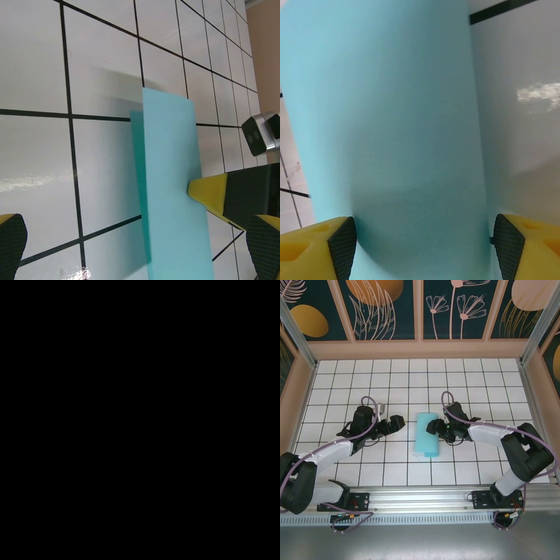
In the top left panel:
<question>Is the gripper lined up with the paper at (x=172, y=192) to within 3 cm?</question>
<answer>No.</answer>
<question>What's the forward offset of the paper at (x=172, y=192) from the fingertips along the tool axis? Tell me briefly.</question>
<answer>Roughly 9.8 cm.</answer>
